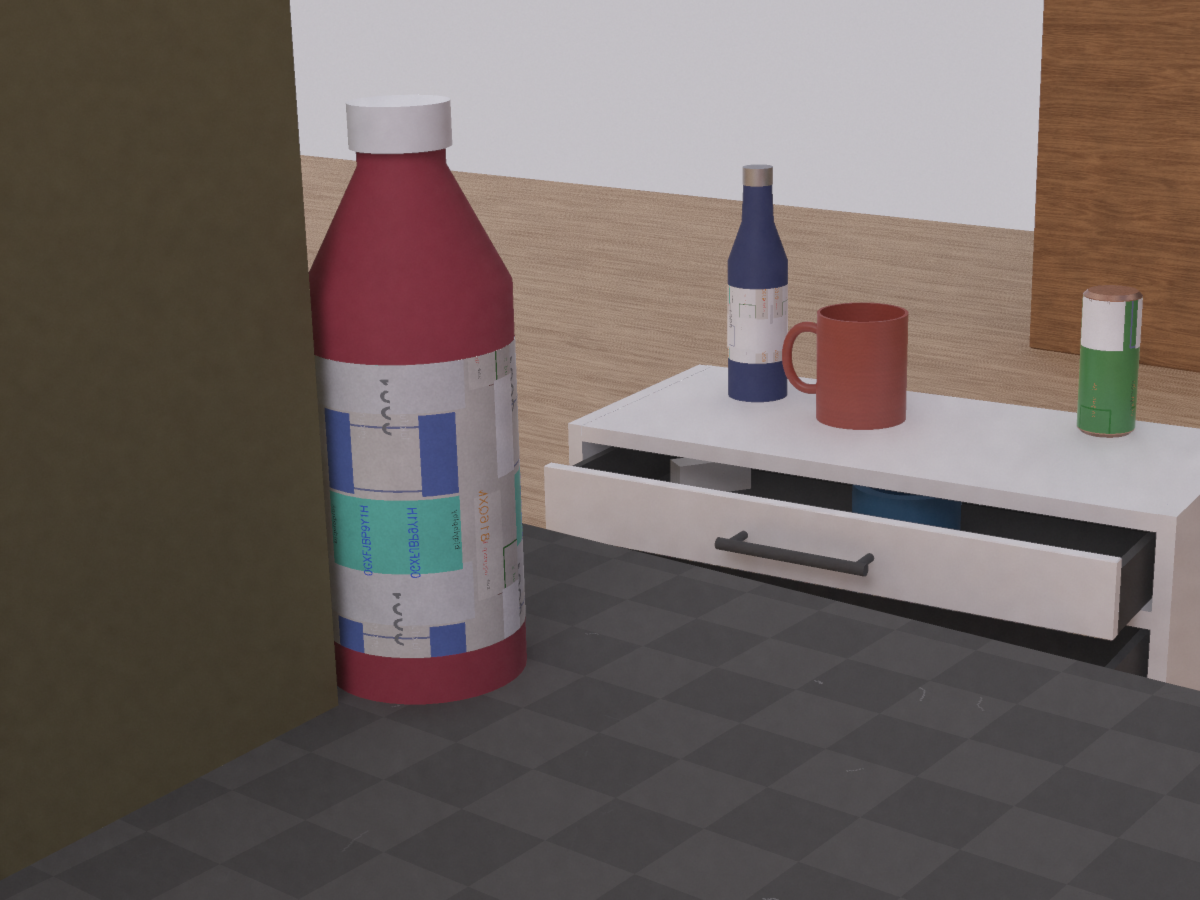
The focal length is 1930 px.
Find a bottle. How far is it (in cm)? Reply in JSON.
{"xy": [417, 421], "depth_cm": 55.1}
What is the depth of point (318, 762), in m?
0.540
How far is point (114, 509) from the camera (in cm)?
49.3
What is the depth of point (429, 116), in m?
0.545
